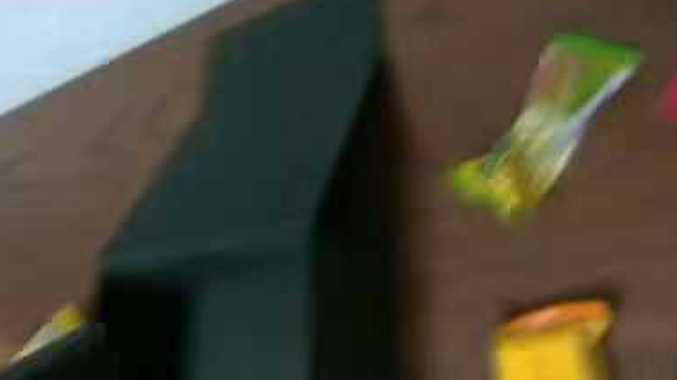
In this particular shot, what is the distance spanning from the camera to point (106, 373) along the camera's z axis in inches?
3.84

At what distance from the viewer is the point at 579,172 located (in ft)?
1.05

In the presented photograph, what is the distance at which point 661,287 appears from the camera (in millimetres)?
282

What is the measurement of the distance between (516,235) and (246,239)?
6.24 inches

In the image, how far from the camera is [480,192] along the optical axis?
32.4 cm

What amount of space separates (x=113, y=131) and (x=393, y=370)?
41.0 cm

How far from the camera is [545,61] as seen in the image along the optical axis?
0.35 meters

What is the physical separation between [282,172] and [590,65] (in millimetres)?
197

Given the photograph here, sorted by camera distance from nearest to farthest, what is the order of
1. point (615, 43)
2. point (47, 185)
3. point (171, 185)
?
1. point (615, 43)
2. point (171, 185)
3. point (47, 185)

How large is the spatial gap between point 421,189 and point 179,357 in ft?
0.78

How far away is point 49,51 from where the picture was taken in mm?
680

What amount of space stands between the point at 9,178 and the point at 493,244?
0.62 m

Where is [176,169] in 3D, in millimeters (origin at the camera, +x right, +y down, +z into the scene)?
(-127, -17, 475)

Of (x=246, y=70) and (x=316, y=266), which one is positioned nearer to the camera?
(x=316, y=266)

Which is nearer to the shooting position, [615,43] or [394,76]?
[615,43]

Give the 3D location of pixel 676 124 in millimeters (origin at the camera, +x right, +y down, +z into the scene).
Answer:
(182, -35, 295)

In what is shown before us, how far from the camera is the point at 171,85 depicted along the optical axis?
1.911 feet

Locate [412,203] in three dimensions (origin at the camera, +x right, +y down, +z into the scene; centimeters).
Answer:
(5.0, 0.8, 38.3)

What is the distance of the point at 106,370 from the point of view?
9.8cm

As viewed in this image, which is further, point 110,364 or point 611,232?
point 611,232

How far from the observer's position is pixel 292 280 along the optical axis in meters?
0.42

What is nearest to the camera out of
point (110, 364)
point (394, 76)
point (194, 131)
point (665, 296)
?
point (110, 364)

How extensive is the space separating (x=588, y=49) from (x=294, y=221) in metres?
0.20
